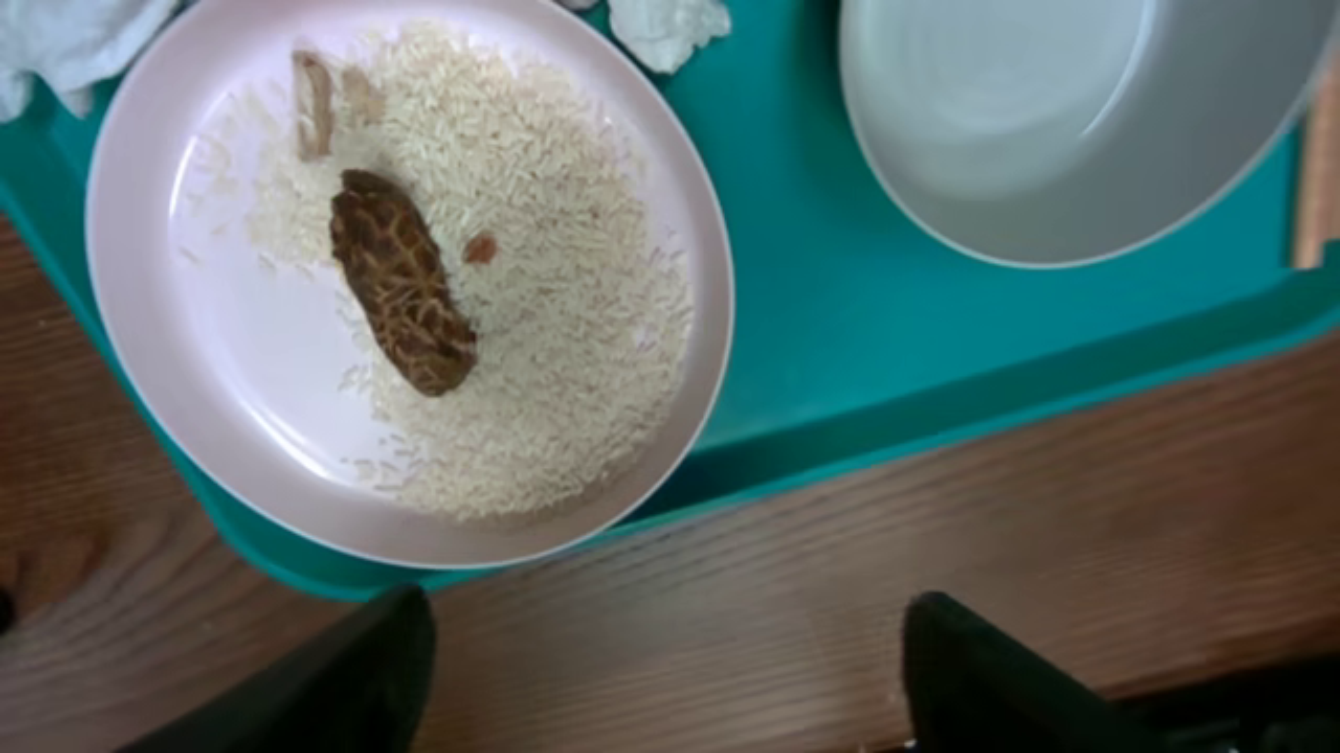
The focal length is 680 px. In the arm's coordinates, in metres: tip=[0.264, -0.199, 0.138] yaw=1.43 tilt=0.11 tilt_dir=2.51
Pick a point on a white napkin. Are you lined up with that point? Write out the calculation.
White napkin: at (72, 40)
Going straight down, the gripper lands at: (650, 337)
Error right in the picture ≈ -0.152 m
Error up in the picture ≈ 0.085 m
Picture right, in the arm's axes = (cos(yaw), sin(yaw)) = (cos(1.43), sin(1.43)) = (0.140, 0.990)
Picture up, in the arm's axes = (-sin(yaw), cos(yaw)) = (-0.990, 0.140)
Move = error right × picture right + error up × picture up = -0.152 × (0.140, 0.990) + 0.085 × (-0.990, 0.140) = (-0.105, -0.139) m
Goal = tip + move = (0.264, -0.199) + (-0.105, -0.139) = (0.159, -0.338) m
Distance to move = √((-0.105)² + (-0.139)²) = 0.174 m
Lined up (within 0.02 m)? 0.174 ≥ 0.02, so no
